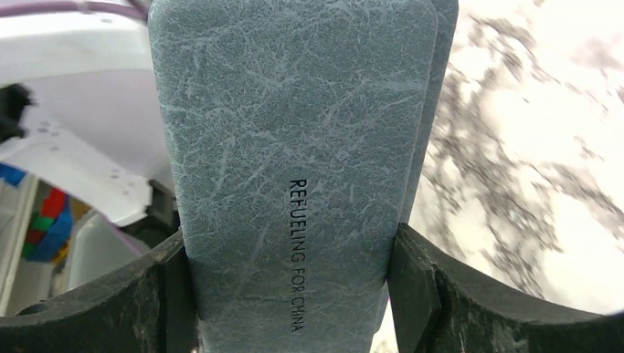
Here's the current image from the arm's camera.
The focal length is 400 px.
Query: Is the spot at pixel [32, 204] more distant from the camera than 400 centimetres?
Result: No
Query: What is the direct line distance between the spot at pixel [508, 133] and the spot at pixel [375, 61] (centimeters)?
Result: 37.9 centimetres
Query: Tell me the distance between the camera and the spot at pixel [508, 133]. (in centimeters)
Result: 41.5 centimetres
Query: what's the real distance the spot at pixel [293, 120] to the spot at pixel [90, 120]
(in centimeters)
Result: 84.4 centimetres
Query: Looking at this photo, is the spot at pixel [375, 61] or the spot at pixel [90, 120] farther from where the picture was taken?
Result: The spot at pixel [90, 120]
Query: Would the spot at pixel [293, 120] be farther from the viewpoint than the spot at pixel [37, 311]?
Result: Yes
